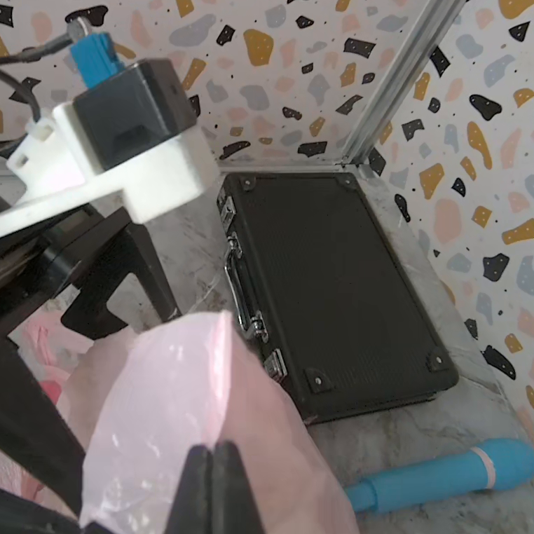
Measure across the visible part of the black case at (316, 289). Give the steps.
True span ≈ 29.9 cm
Opposite edges: (255, 173), (380, 409)
Span in pixels = √((380 - 255)² + (409 - 173)²) = 267 px
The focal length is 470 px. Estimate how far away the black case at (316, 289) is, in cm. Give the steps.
Distance from the camera = focal length · true span / span in pixels = 470 · 29.9 / 267 = 52.6 cm
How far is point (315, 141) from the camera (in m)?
0.822
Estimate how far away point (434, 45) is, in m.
0.694
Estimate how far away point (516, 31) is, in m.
0.581
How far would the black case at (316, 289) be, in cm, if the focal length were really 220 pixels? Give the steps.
Distance from the camera = focal length · true span / span in pixels = 220 · 29.9 / 267 = 24.6 cm
